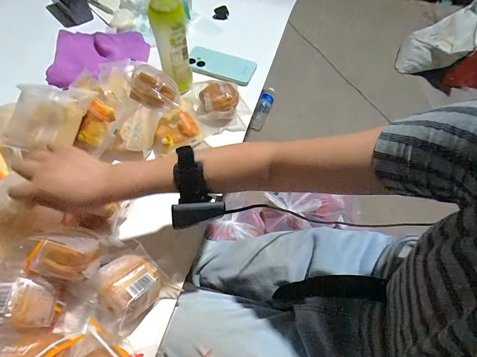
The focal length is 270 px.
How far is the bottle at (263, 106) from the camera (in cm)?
117.7
